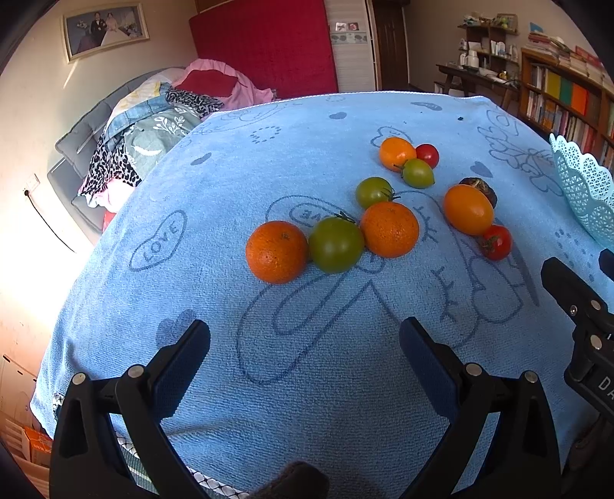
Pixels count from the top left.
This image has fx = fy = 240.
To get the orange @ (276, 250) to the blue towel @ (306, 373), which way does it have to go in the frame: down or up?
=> Down
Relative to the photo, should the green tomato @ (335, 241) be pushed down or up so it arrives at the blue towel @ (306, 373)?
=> Down
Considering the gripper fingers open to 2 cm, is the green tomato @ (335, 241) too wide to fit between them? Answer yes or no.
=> Yes
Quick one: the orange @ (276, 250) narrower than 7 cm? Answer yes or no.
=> Yes
